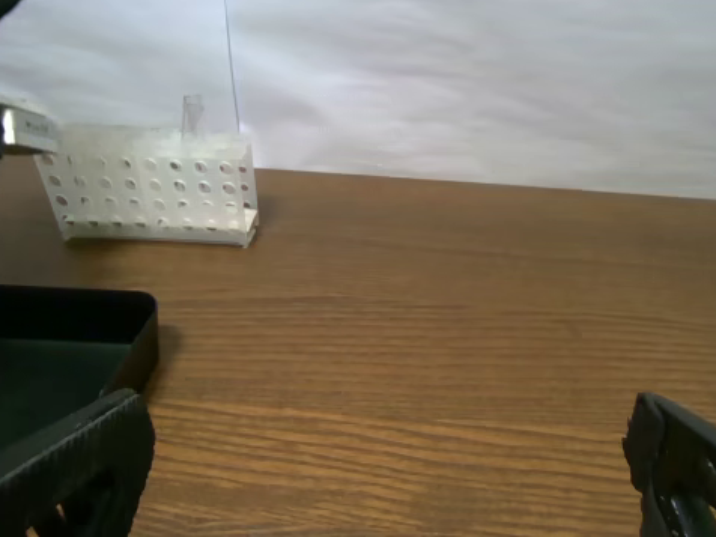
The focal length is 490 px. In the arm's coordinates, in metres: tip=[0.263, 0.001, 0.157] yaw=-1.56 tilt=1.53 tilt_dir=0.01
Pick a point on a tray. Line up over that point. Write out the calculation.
Tray: pixel (44, 321)
Spot straight below the gripper: below the picture
Gap right in the picture ≈ -0.243 m
Gap up in the picture ≈ 0.207 m
Picture right, in the arm's axes = (cos(yaw), sin(yaw)) = (cos(-1.56), sin(-1.56)) = (0.011, -1.000)
Picture up, in the arm's axes = (-sin(yaw), cos(yaw)) = (1.000, 0.011)
Move = gap right × picture right + gap up × picture up = -0.243 × (0.011, -1.000) + 0.207 × (1.000, 0.011) = (0.204, 0.245) m
New position = tip + move = (0.263, 0.001) + (0.204, 0.245) = (0.467, 0.246) m
Length of the move = √(0.204² + 0.245²) = 0.319 m
Already lined up (within 0.02 m)? 0.319 ≥ 0.02, so no
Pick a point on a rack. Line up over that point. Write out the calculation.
Rack: pixel (149, 185)
Spot straight below the gripper: below the picture
Gap right in the picture ≈ -0.218 m
Gap up in the picture ≈ 0.347 m
Picture right, in the arm's axes = (cos(yaw), sin(yaw)) = (cos(-1.56), sin(-1.56)) = (0.011, -1.000)
Picture up, in the arm's axes = (-sin(yaw), cos(yaw)) = (1.000, 0.011)
Move = gap right × picture right + gap up × picture up = -0.218 × (0.011, -1.000) + 0.347 × (1.000, 0.011) = (0.345, 0.222) m
New position = tip + move = (0.263, 0.001) + (0.345, 0.222) = (0.608, 0.223) m
Length of the move = √(0.345² + 0.222²) = 0.410 m
Already lined up (within 0.02 m)? 0.410 ≥ 0.02, so no
